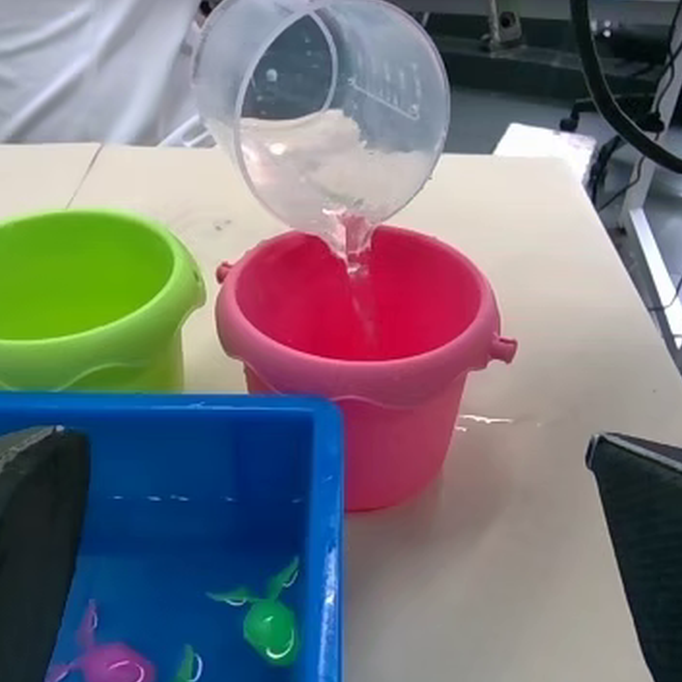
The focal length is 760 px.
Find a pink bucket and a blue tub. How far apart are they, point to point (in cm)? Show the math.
Pink bucket: at (395, 364), depth ≈ 28.2 cm
Blue tub: at (211, 489), depth ≈ 29.0 cm
Difference across the image ≈ 8.4 cm
Depth difference = 29.0 − 28.2 = 0.8 cm
Total distance = √(difference across the image² + depth difference²) = √(8.4² + 0.8²) = 8.4 cm
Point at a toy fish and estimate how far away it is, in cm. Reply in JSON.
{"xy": [113, 669], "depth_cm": 27.1}
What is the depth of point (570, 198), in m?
0.607
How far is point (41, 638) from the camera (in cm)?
8.1
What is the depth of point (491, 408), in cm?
41.1
